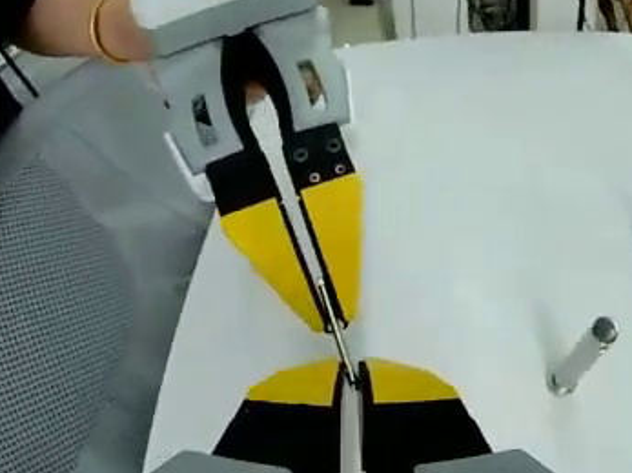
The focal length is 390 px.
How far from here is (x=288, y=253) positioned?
0.121m

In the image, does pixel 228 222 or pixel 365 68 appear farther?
pixel 365 68

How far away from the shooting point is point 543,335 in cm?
19.0

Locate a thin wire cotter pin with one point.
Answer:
(337, 333)

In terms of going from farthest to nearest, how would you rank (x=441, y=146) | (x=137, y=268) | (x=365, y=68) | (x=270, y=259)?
(x=365, y=68) > (x=441, y=146) > (x=137, y=268) > (x=270, y=259)

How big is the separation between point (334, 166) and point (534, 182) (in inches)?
8.39

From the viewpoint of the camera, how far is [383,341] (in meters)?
0.215

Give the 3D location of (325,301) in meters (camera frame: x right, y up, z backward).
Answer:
(0.003, -0.020, -0.120)

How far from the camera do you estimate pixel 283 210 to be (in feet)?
0.410

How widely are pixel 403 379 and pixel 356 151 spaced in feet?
0.869

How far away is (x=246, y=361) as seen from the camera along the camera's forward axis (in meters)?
0.224

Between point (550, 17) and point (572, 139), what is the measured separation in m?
1.917

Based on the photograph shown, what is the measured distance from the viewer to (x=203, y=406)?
20.8cm

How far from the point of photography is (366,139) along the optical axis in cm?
34.6

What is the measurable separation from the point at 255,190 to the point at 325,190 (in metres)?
0.023

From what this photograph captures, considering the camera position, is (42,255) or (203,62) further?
(42,255)

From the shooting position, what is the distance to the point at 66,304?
231 millimetres

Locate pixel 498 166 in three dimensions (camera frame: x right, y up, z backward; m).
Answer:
(0.148, 0.054, -0.286)
